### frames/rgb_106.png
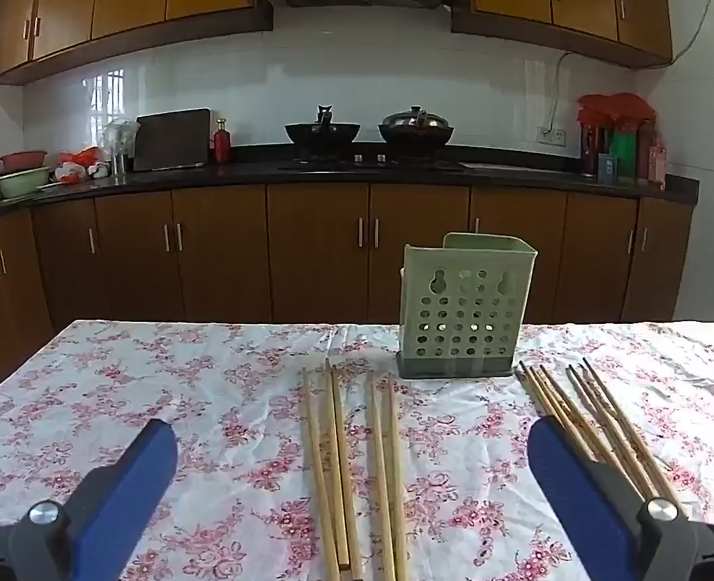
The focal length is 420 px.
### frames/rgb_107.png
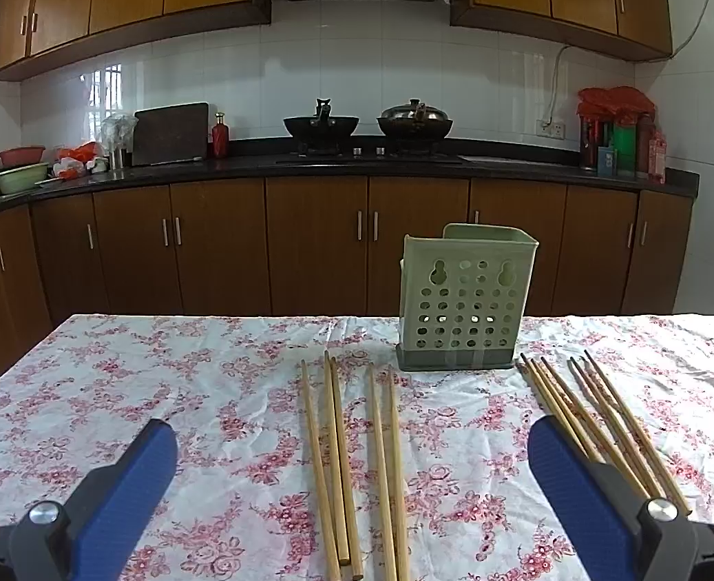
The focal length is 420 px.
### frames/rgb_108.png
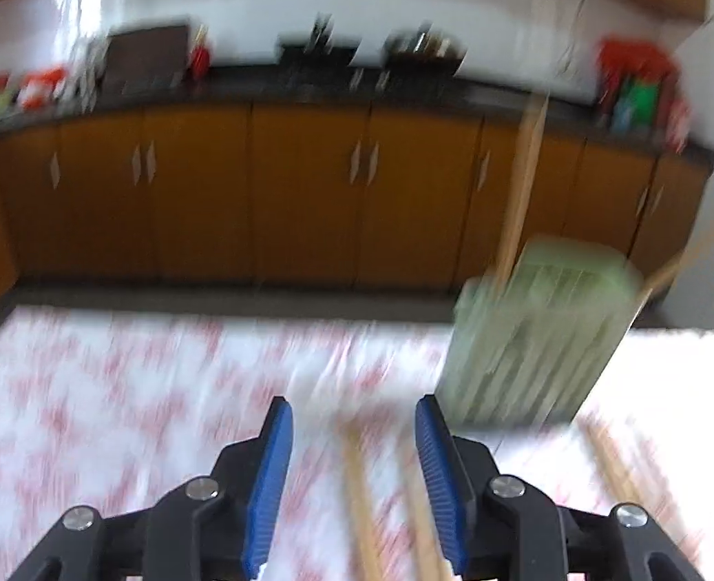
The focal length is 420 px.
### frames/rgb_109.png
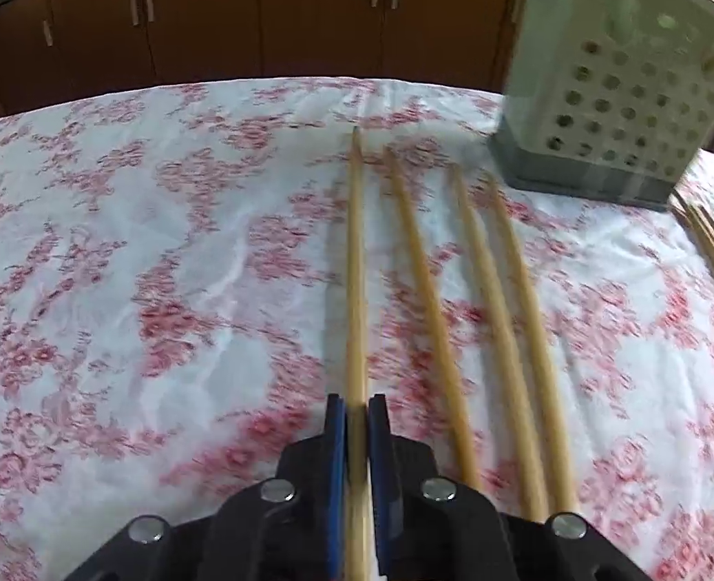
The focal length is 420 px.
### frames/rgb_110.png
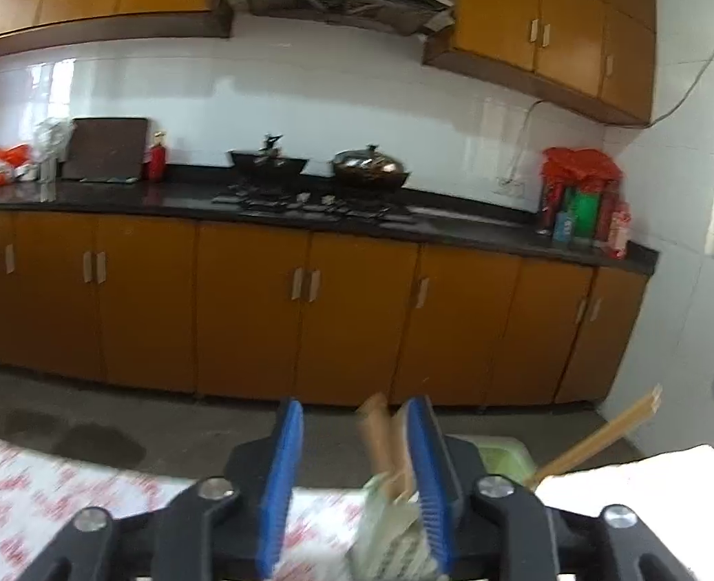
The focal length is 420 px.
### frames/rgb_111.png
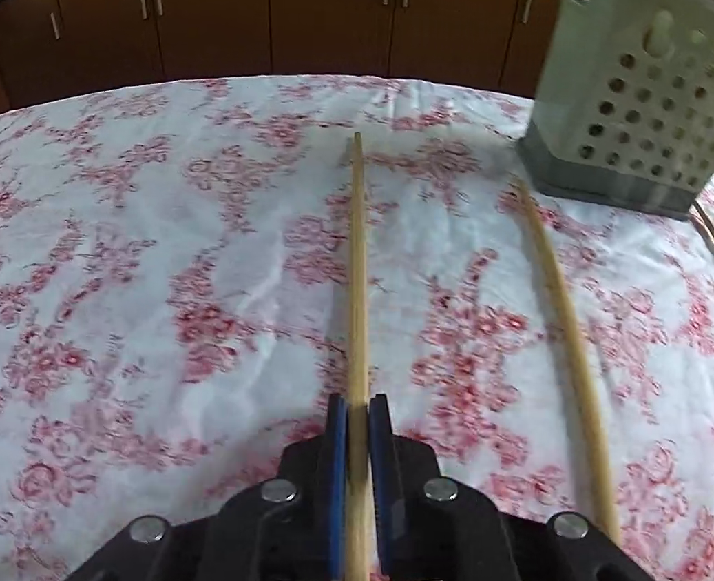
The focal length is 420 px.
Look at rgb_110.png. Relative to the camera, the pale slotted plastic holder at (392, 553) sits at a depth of 29 cm.
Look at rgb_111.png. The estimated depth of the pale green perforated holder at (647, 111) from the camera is 17 cm.
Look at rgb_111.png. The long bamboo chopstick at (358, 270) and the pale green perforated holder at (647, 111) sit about 17 cm from each other.
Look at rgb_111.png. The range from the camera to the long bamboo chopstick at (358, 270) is 16 cm.
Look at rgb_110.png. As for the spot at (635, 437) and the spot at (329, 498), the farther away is the spot at (635, 437).
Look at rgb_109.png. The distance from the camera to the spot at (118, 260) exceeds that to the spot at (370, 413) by 5 cm.
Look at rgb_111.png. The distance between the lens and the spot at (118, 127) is 24 cm.
